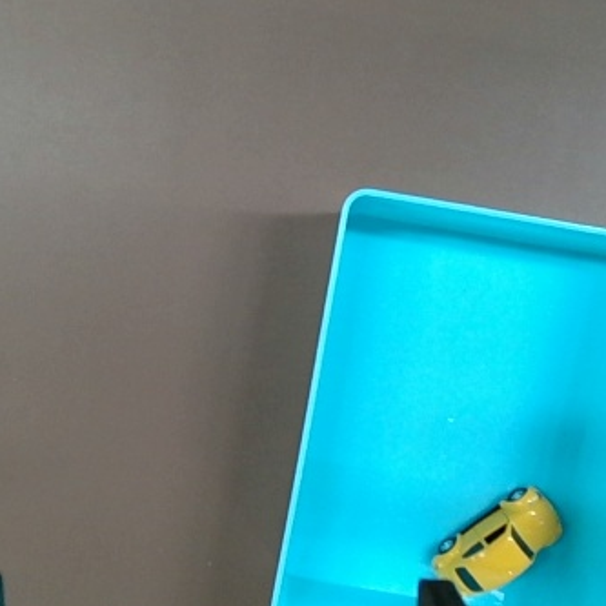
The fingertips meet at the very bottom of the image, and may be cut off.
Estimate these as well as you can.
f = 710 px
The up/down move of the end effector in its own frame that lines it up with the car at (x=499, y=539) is 5.3 in down.
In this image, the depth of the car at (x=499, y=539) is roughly 21.0 in.
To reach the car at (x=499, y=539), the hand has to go right.
